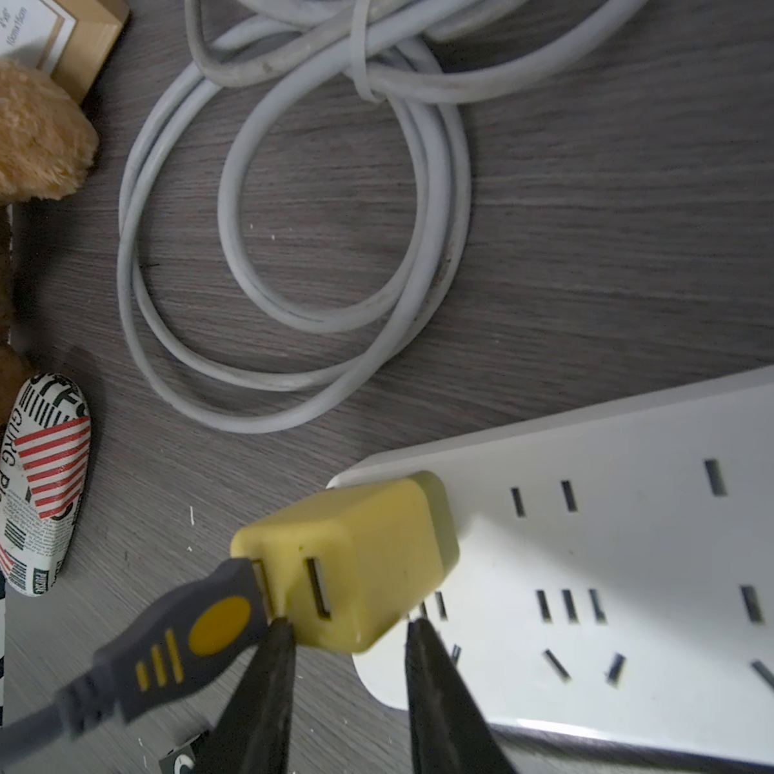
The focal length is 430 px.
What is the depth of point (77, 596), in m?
0.30
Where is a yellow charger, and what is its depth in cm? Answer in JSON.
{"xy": [351, 556], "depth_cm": 8.7}
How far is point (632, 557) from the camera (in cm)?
9.9
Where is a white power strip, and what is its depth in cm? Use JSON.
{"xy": [702, 536], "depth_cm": 9.2}
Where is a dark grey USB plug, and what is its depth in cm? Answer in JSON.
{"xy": [177, 644], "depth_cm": 8.1}
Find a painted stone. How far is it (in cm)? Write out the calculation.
Position in the image: (44, 482)
Edges: (25, 594), (55, 374)
Size in the image = sqrt((55 - 25)^2 + (594 - 374)^2) = 222 px
Real size ≈ 15.2 cm
Depth = focal length * real size / size in the image = 430 * 15.2 / 222 = 29.4 cm
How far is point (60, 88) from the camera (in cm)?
24.4
